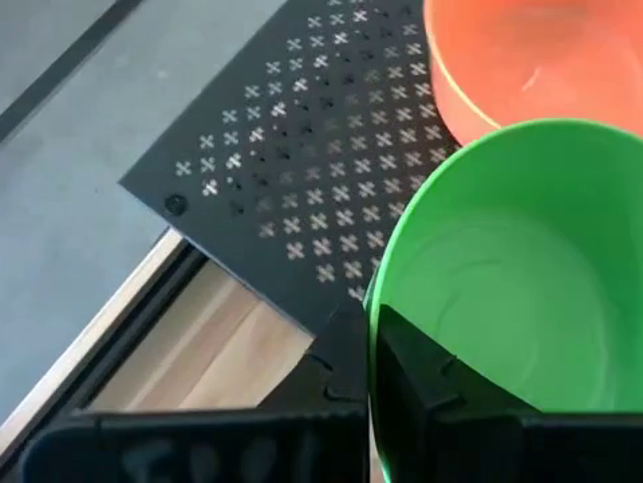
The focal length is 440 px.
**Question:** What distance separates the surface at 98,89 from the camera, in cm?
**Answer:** 147.3 centimetres

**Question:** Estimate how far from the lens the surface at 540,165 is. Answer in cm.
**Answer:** 12.2 centimetres

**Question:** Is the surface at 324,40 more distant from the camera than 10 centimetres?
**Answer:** yes

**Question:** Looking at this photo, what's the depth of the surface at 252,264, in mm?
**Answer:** 183 millimetres

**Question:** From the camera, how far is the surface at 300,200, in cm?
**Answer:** 18.9 centimetres

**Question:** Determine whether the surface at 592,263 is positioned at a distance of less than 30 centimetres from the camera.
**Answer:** yes

